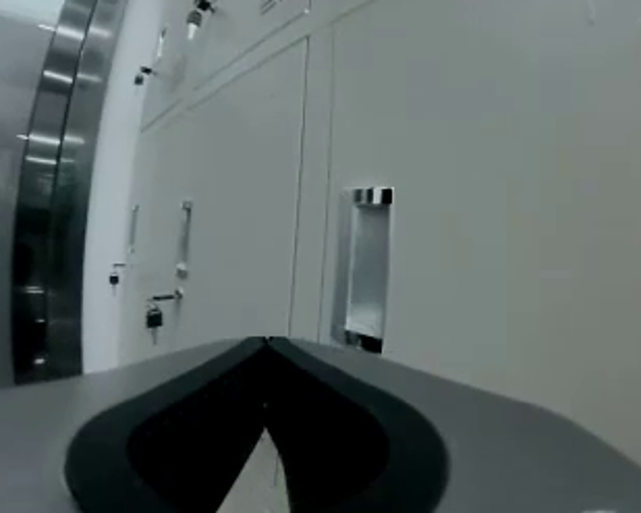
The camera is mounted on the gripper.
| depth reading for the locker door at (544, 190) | 136 mm |
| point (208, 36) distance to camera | 388 mm |
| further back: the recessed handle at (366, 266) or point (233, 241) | point (233, 241) |
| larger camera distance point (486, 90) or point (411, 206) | point (411, 206) |
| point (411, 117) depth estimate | 182 mm |
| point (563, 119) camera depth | 125 mm |
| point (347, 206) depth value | 219 mm |
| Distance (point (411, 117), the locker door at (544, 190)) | 88 mm |
